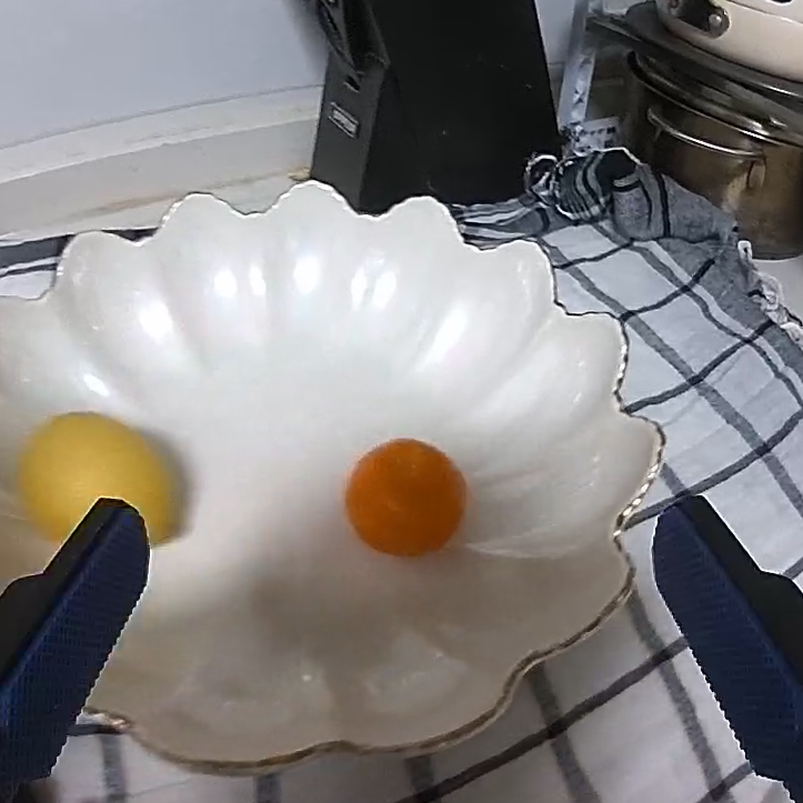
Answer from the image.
Suppose something hits the yellow round fruit at [94, 475] on the side opposite the small orange at [404, 497]. Does the yellow round fruit at [94, 475] move left or right in the image? -> right
If you cut the photo vertically between the black knife block at [422, 48] and the yellow round fruit at [94, 475], would the yellow round fruit at [94, 475] be on the right-hand piece? -> no
If the photo is revealed on screen with an upward wipe, which of the black knife block at [422, 48] or the small orange at [404, 497] shows up first? -> the small orange
Zoomed in at the bottom of this image and scrolling up, which of the yellow round fruit at [94, 475] or the black knife block at [422, 48] comes into view first? -> the yellow round fruit
